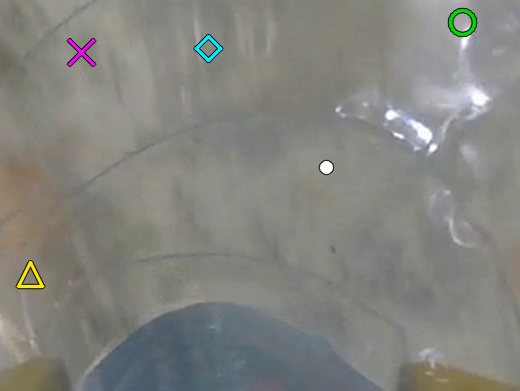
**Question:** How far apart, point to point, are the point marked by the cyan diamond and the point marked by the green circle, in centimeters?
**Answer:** around 9.2 centimetres

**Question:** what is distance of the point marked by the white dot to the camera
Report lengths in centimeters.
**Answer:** around 28.1 centimetres

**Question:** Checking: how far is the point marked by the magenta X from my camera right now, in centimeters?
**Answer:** around 29.6 centimetres

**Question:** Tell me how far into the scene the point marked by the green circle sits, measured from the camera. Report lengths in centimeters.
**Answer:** around 26.7 centimetres

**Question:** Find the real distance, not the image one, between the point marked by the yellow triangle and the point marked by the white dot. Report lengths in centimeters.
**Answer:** around 12.4 centimetres

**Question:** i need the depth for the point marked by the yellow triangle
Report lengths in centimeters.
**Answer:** around 30.4 centimetres

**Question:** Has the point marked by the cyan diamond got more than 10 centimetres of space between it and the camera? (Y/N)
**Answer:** Y

